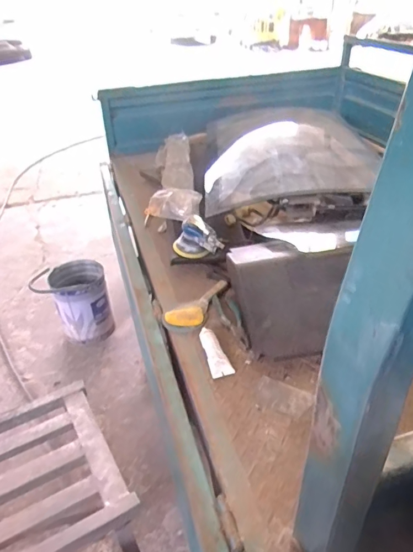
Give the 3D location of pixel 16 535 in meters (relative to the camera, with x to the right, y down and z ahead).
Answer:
(-0.329, 0.450, 0.744)

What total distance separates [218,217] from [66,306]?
1.046 m

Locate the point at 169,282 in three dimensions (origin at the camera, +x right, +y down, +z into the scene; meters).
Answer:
(-0.113, 0.021, 1.302)

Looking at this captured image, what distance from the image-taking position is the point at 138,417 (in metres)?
1.763

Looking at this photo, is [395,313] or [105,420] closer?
[395,313]

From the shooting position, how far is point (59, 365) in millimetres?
2144

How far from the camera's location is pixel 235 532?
71.0 cm

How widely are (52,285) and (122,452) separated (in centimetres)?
93.5

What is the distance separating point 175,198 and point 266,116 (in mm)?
1240

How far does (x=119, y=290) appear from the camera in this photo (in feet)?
8.410

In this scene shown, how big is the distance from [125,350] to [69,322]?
315 mm

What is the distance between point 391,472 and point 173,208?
1.284 meters

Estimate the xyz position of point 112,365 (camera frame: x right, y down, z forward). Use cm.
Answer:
(-46.3, 43.9, 210.9)

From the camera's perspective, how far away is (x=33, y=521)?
2.492 ft

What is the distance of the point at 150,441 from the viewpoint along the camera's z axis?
5.463ft

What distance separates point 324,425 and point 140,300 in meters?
0.995

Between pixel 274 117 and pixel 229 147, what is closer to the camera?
pixel 229 147

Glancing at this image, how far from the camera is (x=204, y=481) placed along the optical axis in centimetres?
79.0

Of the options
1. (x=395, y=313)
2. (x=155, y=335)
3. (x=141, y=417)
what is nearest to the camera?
(x=395, y=313)

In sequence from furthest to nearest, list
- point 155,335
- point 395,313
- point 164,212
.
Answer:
point 164,212 > point 155,335 > point 395,313

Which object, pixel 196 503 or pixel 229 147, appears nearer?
pixel 196 503

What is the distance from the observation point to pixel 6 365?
6.877ft

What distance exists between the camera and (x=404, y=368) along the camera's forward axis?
0.233 meters
